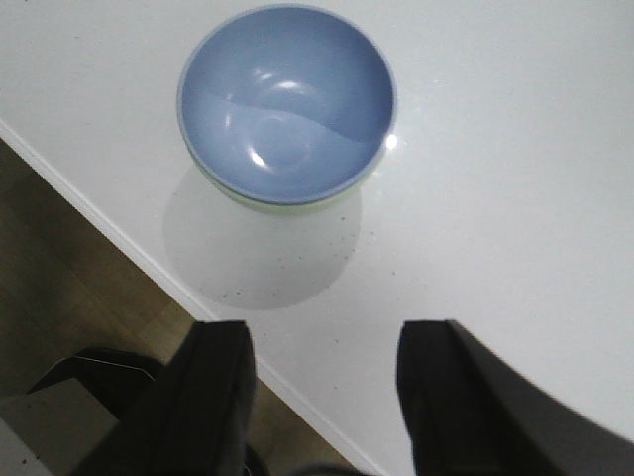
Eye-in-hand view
Out of the surface at [400, 208] and the surface at [214, 448], closest to the camera is the surface at [214, 448].
Weighing the surface at [561, 313] against the surface at [175, 331] for camera distance, the nearer is the surface at [561, 313].
Between the surface at [365, 76] and the surface at [175, 331], the distance is 91 cm.
In this image, the depth of the surface at [165, 183] is roughly 36 cm.
